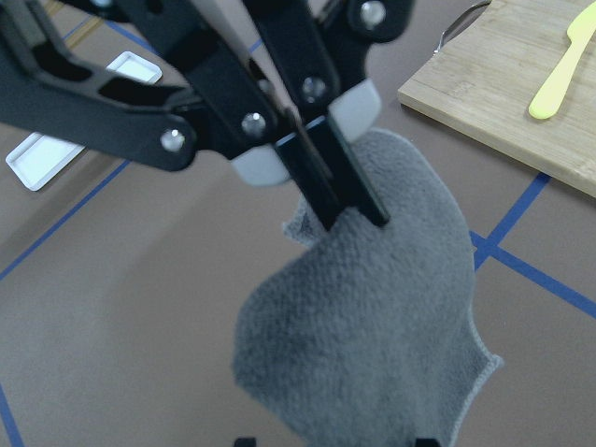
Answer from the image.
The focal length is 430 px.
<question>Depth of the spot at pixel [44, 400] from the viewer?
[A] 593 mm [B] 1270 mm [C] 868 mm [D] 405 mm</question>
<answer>D</answer>
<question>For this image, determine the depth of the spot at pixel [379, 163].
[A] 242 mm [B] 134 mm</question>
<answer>B</answer>
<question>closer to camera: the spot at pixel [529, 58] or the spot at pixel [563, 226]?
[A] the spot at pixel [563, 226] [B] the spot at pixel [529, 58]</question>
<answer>A</answer>
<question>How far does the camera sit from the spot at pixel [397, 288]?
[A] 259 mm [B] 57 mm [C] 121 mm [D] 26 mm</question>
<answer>C</answer>
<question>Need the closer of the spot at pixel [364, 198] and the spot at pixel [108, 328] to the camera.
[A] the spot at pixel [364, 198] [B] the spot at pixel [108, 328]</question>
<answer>A</answer>
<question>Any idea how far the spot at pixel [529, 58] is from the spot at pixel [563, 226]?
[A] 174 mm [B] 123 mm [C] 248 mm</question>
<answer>A</answer>
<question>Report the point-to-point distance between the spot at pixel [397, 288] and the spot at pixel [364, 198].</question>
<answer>27 mm</answer>
